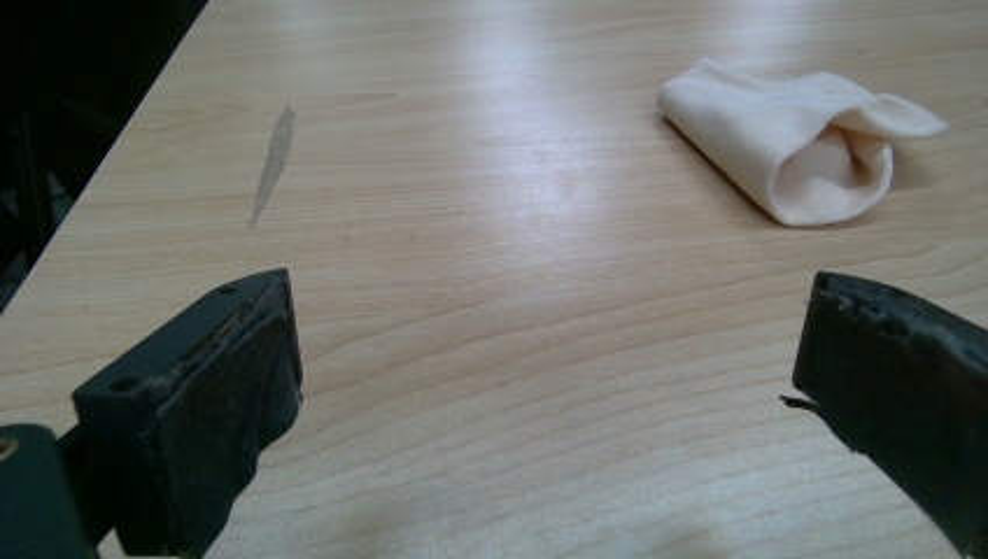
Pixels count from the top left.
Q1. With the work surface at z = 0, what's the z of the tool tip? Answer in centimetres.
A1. 3 cm

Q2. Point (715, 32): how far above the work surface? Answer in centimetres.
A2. 0 cm

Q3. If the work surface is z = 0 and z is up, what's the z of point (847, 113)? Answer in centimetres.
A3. 3 cm

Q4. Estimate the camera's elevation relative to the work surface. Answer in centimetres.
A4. 12 cm

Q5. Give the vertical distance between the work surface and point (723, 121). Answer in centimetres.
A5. 2 cm

